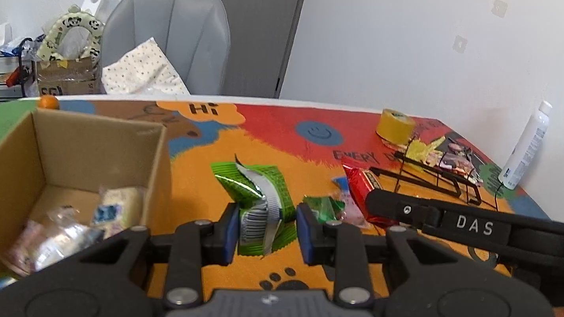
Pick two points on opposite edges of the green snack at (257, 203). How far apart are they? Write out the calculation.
Real size ≈ 4.8 cm
Opposite edges: (245, 165), (273, 251)
Size in pixels = √((273 − 245)² + (251 − 165)²) = 90 px
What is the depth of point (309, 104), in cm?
66.7
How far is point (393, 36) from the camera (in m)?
1.12
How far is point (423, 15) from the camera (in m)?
0.95
